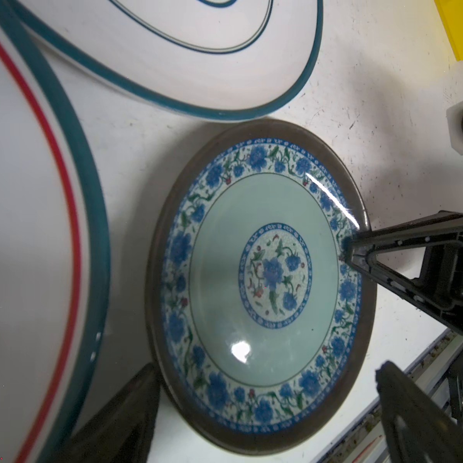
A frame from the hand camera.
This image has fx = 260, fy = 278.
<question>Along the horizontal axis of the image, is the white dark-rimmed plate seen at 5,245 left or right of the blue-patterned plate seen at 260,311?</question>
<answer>left</answer>
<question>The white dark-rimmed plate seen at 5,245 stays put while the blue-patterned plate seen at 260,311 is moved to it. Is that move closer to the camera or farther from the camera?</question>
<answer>closer</answer>
